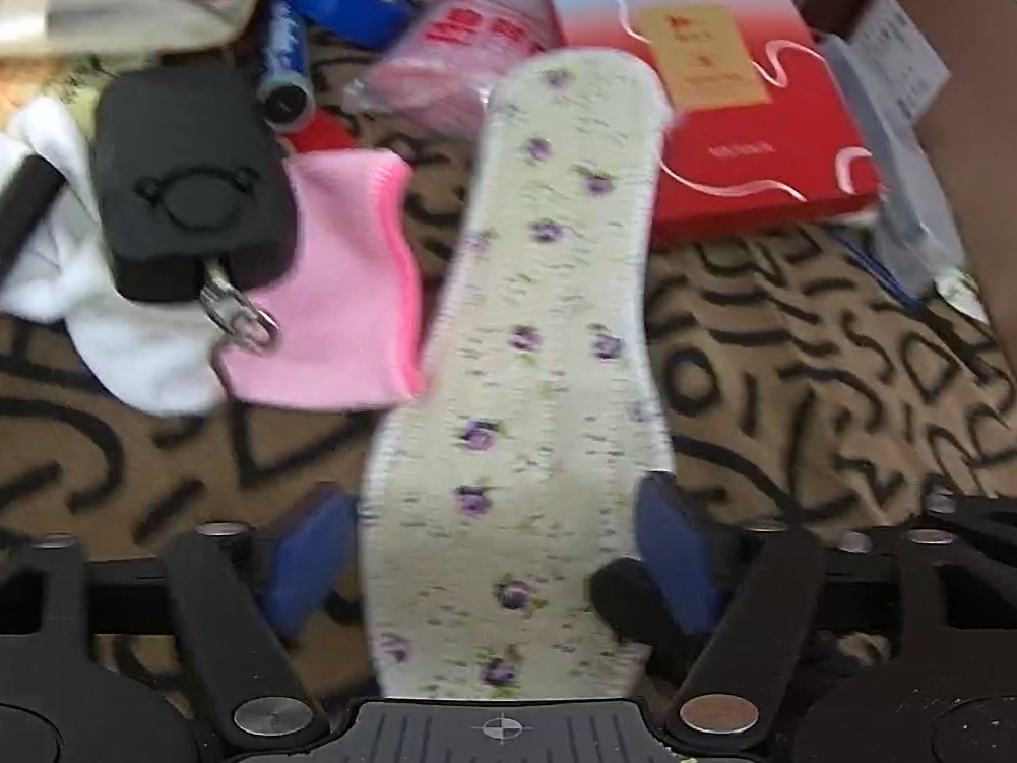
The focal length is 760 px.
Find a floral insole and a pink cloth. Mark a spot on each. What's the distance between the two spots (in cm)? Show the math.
Floral insole: pixel (548, 315), depth ≈ 20.4 cm
Pink cloth: pixel (334, 284), depth ≈ 19.7 cm
Gap across the image ≈ 5.7 cm
Depth gap = 20.4 - 19.7 = 0.7 cm
Total distance = sqrt(gap across the image^2 + depth gap^2) = sqrt(5.7^2 + 0.7^2) = 5.7 cm
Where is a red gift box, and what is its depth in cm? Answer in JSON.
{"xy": [720, 102], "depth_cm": 26.4}
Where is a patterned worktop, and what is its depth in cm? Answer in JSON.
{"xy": [9, 437], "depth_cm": 16.6}
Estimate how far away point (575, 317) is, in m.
0.203
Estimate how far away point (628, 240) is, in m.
0.214
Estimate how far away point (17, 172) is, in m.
0.164
